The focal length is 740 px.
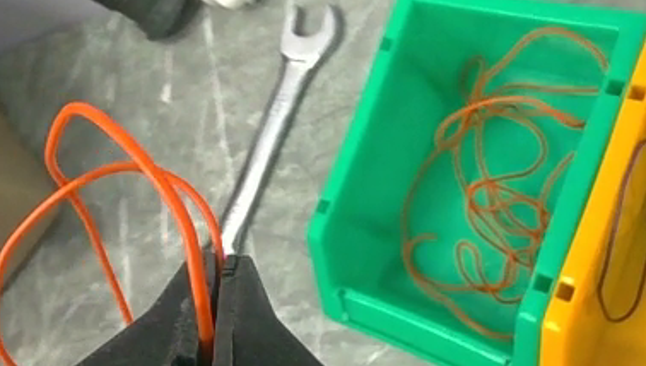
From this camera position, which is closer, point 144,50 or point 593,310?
point 593,310

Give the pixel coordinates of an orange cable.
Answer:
(120, 168)

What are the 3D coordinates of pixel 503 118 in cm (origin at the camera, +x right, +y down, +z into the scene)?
(9.9, -3.6, 42.5)

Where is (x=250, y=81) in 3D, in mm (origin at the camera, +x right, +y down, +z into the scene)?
(-52, -72, 520)

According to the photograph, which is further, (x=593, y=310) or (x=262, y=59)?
(x=262, y=59)

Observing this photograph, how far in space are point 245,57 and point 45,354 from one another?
10.73 inches

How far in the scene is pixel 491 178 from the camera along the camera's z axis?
0.416 metres

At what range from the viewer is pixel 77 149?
23.13 inches

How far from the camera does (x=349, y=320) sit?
40.8 cm

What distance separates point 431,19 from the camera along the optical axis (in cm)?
39.0

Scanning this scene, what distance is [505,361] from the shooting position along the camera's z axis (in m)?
0.354

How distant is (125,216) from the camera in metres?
0.546

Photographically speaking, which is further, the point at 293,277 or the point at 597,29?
the point at 293,277

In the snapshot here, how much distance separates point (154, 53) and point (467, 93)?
0.259 metres

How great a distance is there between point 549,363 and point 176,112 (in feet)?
1.073

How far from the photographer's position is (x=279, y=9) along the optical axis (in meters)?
0.523

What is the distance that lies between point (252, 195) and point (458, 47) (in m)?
0.167

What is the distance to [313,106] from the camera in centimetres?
49.1
